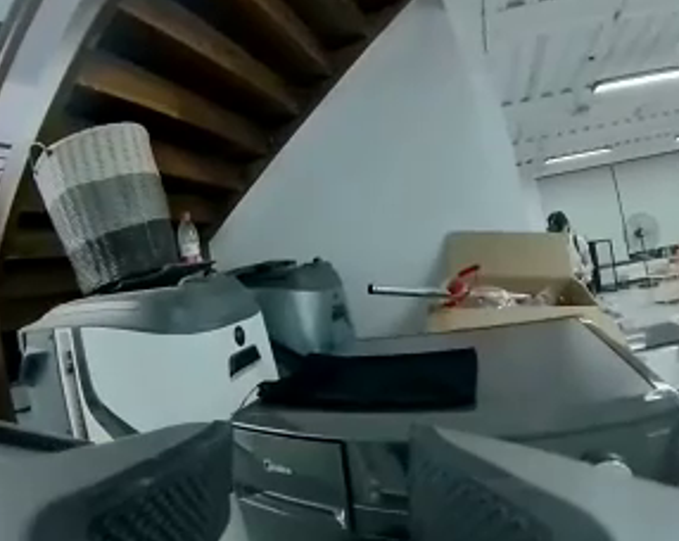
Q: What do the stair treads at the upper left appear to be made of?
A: Dark brown wood
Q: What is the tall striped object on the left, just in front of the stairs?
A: It is a woven basket with white and grey bands.
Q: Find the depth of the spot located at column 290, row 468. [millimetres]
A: Approximately 448 mm
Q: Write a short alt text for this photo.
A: A gripper's view of appliances and assorted items gathered beside a staircase in a bright, white-walled indoor space.
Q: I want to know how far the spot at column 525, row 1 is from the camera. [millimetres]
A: Approximately 1952 mm
